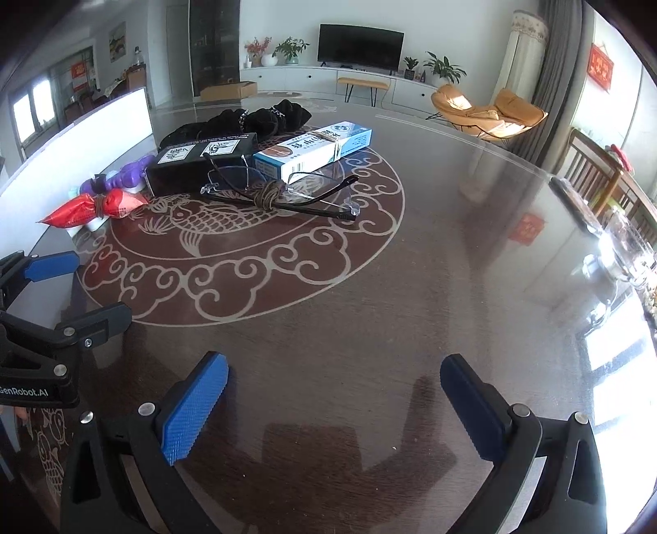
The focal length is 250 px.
Question: Is the surface at column 301, row 410 nearer to the point the photo was taken from than the surface at column 318, row 281? Return a boolean.
Answer: True

Question: Estimate depth: the surface at column 405, row 103.
Answer: 1.971 meters

Question: In terms of depth, which comes first from the camera: the surface at column 300, row 321 or the surface at column 350, row 102?
Answer: The surface at column 300, row 321

Question: So how far away from us is the surface at column 474, row 470 in this picture?
Answer: 0.084 meters

Question: Depth estimate for the surface at column 235, row 159, please.
Answer: 0.175 meters

